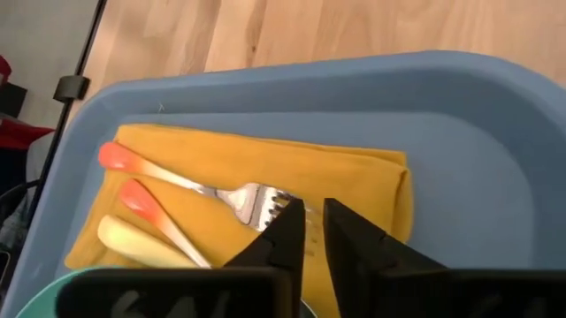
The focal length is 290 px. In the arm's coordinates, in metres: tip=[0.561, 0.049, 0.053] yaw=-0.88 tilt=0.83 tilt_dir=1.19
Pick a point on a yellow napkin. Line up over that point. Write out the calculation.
Yellow napkin: pixel (360, 176)
Where the gripper would land: (341, 221)
Gap right in the image ≈ 0.015 m
Gap up in the image ≈ 0.018 m
Image right, in the arm's axes = (cos(yaw), sin(yaw)) = (cos(-0.88), sin(-0.88)) = (0.637, -0.771)
Image up, in the arm's axes = (-sin(yaw), cos(yaw)) = (0.771, 0.637)
Move = gap right × image right + gap up × image up = 0.015 × (0.637, -0.771) + 0.018 × (0.771, 0.637) = (0.023, 0.000) m
Goal = tip + move = (0.561, 0.049) + (0.023, 0.000) = (0.584, 0.049) m
Distance to move = √(0.023² + 0.000²) = 0.023 m
Lined up before the move (within 0.02 m)? 0.023 ≥ 0.02, so no
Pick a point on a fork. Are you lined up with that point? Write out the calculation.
Fork: pixel (256, 201)
Where the gripper would land: (341, 221)
Gap right in the image ≈ -0.044 m
Gap up in the image ≈ 0.012 m
Image right, in the arm's axes = (cos(yaw), sin(yaw)) = (cos(-0.88), sin(-0.88)) = (0.637, -0.771)
Image up, in the arm's axes = (-sin(yaw), cos(yaw)) = (0.771, 0.637)
Move = gap right × image right + gap up × image up = -0.044 × (0.637, -0.771) + 0.012 × (0.771, 0.637) = (-0.019, 0.042) m
Goal = tip + move = (0.561, 0.049) + (-0.019, 0.042) = (0.542, 0.091) m
Distance to move = √((-0.019)² + 0.042²) = 0.046 m
Lined up (within 0.02 m)? 0.046 ≥ 0.02, so no
